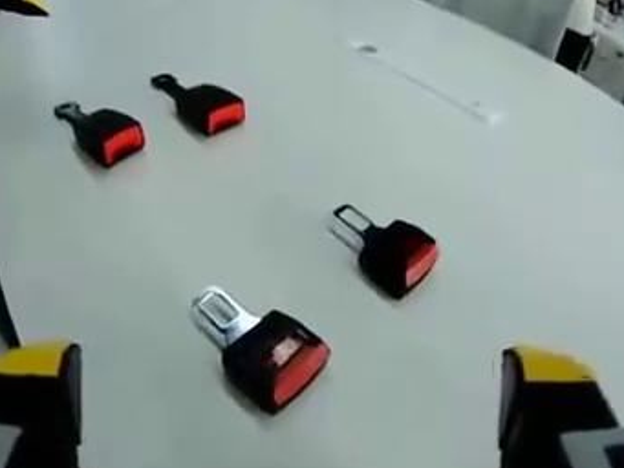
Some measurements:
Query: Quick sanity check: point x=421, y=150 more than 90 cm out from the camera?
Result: No.
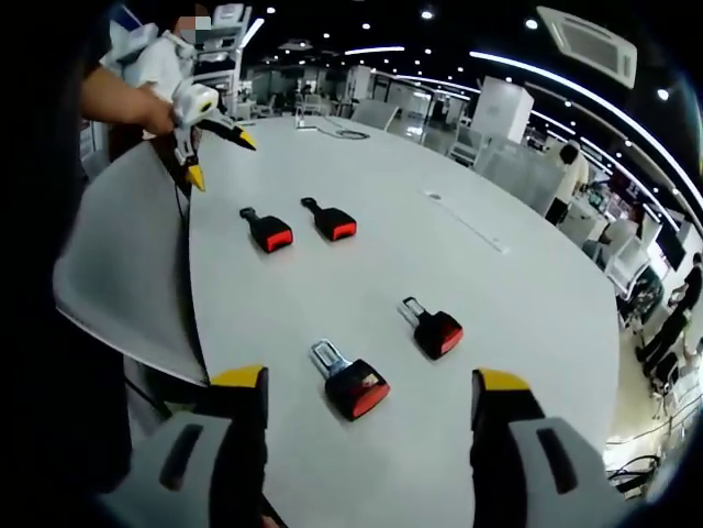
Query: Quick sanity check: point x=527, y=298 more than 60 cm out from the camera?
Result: No.
